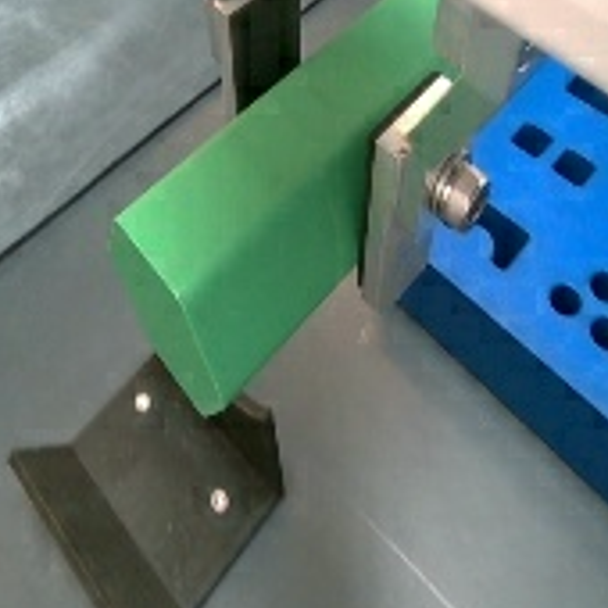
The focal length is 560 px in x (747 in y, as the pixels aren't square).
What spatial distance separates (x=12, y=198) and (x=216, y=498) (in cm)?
26.2

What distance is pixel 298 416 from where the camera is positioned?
1.180ft

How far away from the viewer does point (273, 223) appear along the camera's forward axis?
10.8cm

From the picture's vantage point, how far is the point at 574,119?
404 millimetres

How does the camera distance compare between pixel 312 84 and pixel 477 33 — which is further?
pixel 312 84

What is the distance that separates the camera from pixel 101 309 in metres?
0.41

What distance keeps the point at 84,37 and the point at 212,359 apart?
1.442 ft

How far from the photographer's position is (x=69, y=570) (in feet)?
1.05

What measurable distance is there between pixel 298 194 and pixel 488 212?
0.956 feet

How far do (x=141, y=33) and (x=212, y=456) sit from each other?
307mm

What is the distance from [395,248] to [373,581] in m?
0.22

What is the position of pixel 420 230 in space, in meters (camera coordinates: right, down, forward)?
(0.026, -0.012, 0.124)

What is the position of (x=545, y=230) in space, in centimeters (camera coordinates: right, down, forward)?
(15.3, -3.5, 35.5)

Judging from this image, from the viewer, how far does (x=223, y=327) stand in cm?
10.8

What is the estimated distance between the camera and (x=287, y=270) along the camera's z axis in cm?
11.7

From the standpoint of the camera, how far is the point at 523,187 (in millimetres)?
374

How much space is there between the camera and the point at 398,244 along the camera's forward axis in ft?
0.41

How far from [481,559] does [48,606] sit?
0.804ft

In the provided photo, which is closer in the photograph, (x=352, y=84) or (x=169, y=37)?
(x=352, y=84)

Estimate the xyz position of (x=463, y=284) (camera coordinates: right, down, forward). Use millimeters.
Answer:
(96, -9, 338)

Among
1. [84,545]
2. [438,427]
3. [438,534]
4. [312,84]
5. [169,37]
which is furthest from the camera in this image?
[169,37]

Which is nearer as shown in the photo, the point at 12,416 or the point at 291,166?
the point at 291,166

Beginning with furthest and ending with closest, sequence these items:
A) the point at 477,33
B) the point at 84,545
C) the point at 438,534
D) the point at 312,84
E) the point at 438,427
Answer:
the point at 438,427
the point at 438,534
the point at 84,545
the point at 312,84
the point at 477,33
